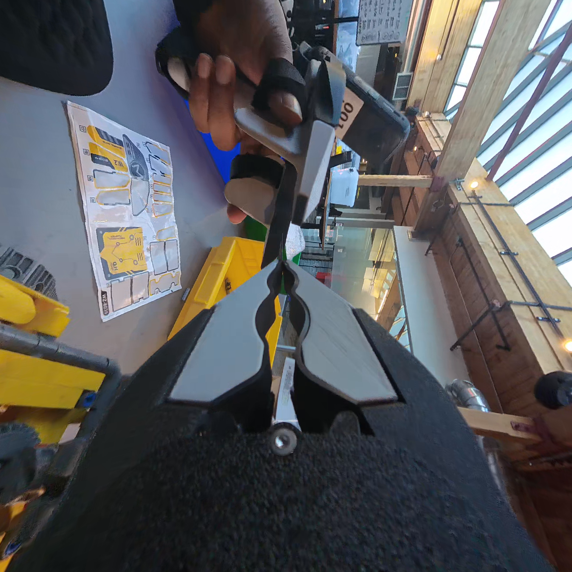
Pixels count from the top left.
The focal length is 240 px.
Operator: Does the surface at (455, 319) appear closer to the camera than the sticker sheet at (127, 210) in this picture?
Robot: no
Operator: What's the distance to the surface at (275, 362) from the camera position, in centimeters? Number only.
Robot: 324.0
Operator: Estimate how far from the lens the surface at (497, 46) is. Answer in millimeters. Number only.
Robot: 3613
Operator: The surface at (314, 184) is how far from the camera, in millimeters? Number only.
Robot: 132
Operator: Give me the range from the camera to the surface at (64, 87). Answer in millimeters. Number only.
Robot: 182
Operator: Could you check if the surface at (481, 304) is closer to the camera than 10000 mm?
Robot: yes
